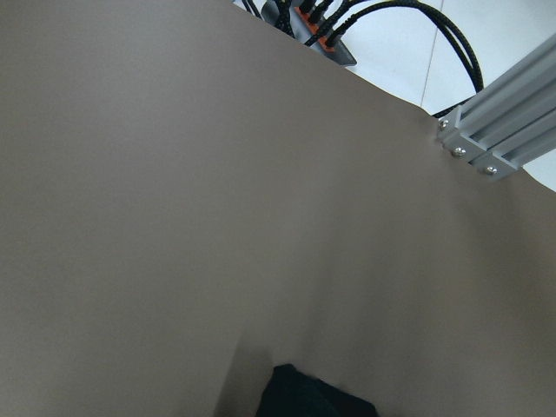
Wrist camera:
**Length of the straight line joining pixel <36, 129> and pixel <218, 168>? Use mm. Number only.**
109

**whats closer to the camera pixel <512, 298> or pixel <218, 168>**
pixel <218, 168>

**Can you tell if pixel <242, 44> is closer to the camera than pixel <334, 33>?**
yes

